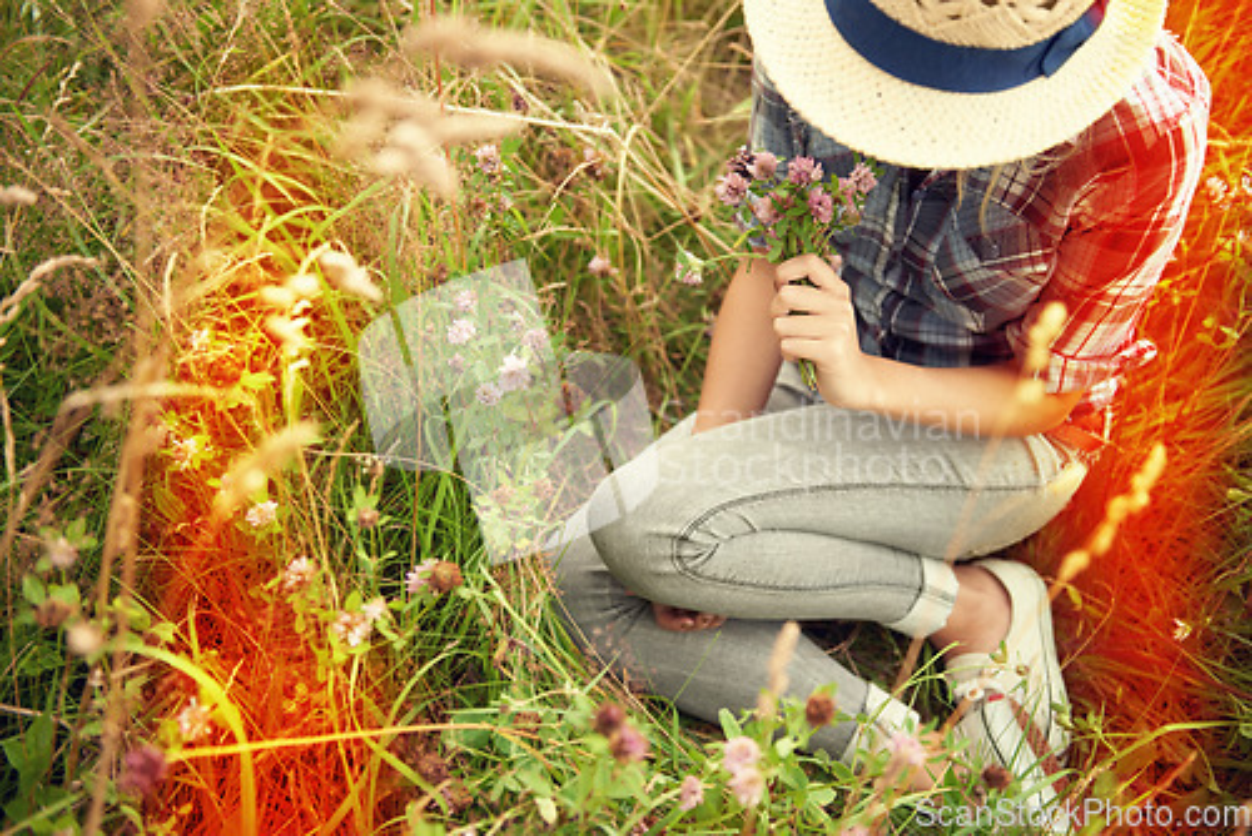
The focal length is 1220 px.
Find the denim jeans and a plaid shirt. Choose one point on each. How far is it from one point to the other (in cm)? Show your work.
Denim jeans: pixel (795, 544), depth ≈ 114.4 cm
Plaid shirt: pixel (1022, 236), depth ≈ 103.8 cm
Difference in the image plane ≈ 32.7 cm
Depth difference = 114.4 − 103.8 = 10.6 cm
Distance = √(difference in the image plane² + depth difference²) = √(32.7² + 10.6²) = 34.4 cm
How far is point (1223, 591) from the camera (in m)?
1.247
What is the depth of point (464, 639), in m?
1.088
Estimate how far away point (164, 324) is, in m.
1.067
